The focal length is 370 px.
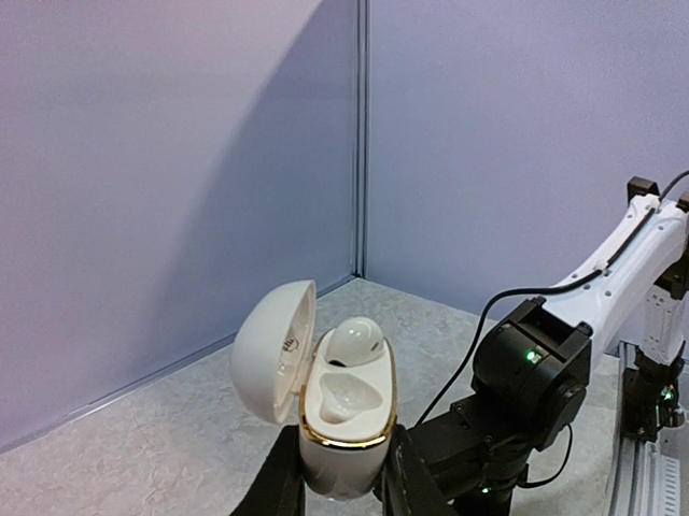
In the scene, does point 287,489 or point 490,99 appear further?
point 490,99

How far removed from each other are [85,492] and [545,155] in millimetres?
993

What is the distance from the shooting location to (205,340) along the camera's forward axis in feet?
2.28

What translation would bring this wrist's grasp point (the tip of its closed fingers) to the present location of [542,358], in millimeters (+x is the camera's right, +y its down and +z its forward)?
(132, 17, 117)

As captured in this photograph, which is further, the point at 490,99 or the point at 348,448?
the point at 490,99

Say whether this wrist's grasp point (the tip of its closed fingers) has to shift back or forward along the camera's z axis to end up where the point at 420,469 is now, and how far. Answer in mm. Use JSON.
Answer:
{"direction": "back", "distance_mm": 22}

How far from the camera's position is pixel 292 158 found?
779 mm

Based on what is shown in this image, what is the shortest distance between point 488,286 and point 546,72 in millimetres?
513

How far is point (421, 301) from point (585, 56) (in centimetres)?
67.2

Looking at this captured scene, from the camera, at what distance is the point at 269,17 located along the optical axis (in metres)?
0.63

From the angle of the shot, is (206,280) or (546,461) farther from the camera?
(206,280)

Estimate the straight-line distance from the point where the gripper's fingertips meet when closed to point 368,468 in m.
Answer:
0.02

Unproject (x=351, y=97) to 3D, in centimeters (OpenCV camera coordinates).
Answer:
(2.6, -40.0, 88.7)

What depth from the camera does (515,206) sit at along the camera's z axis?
0.75 m

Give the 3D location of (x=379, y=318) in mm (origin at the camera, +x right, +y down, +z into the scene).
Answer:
(84, 146, 798)

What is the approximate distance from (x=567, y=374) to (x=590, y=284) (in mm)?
80

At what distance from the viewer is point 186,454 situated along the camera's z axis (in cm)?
43.1

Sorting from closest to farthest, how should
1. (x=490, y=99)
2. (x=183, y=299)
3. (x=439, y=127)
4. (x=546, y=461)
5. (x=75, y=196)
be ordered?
(x=546, y=461), (x=75, y=196), (x=183, y=299), (x=490, y=99), (x=439, y=127)

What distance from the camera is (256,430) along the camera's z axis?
490 mm

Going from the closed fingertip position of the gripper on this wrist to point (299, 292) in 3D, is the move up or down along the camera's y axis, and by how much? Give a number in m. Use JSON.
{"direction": "up", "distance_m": 0.042}

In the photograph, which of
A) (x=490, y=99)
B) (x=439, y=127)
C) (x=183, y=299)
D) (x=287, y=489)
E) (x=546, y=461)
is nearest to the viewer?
(x=287, y=489)

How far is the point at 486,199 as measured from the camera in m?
0.79

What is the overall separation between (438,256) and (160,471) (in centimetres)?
76.9

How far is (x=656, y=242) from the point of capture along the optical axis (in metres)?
0.23

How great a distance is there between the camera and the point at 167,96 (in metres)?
0.52

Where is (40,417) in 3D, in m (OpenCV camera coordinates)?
(-0.505, 0.277, 0.426)

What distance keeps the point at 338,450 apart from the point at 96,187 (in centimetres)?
56.3
